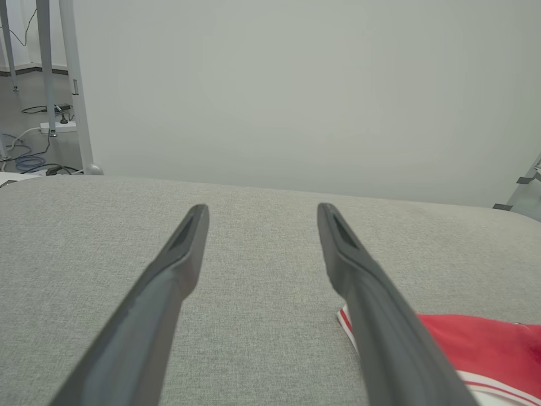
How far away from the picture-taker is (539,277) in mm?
408

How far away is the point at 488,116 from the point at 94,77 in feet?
3.103

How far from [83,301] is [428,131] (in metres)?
0.778

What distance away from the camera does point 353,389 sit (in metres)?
0.230

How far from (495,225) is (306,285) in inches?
18.04

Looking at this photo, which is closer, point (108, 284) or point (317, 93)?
point (108, 284)

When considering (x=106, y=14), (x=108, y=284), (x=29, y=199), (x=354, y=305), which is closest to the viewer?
(x=354, y=305)

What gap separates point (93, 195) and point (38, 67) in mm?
2952

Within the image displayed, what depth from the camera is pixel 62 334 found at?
217mm

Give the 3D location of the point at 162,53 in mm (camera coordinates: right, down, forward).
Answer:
(-236, -326, 569)

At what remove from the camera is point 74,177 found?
0.450 m

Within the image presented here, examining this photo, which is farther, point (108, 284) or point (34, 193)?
point (34, 193)

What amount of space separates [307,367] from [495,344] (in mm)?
193

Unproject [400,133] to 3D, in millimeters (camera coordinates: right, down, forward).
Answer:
(325, -175, 699)

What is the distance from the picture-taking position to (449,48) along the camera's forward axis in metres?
0.598

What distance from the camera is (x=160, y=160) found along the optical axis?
70.5 cm

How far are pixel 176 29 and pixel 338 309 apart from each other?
600mm

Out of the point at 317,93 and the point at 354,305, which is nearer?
the point at 354,305

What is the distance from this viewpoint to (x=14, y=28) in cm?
198.8

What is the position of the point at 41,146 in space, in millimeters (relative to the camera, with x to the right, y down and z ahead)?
(-1138, -279, 1257)

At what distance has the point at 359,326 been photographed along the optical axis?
0.235ft

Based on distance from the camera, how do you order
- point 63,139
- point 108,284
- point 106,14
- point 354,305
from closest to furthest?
point 354,305, point 108,284, point 106,14, point 63,139

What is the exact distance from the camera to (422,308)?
12.29 inches
